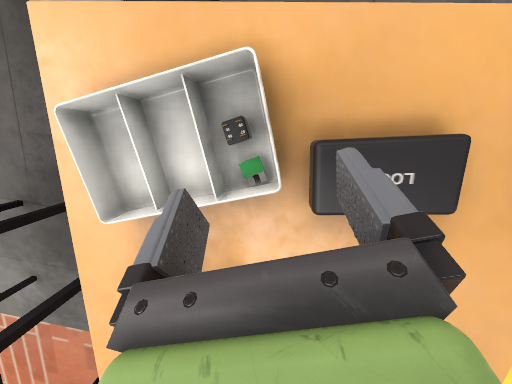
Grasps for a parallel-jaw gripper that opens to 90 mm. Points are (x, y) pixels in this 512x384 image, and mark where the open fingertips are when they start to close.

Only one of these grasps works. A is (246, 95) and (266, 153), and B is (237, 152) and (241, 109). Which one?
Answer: B

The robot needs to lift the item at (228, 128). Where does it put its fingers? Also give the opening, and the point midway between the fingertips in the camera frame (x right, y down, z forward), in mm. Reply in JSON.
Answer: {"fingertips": [[220, 137], [258, 125]], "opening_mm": 50, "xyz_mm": [-21, -76, 258]}

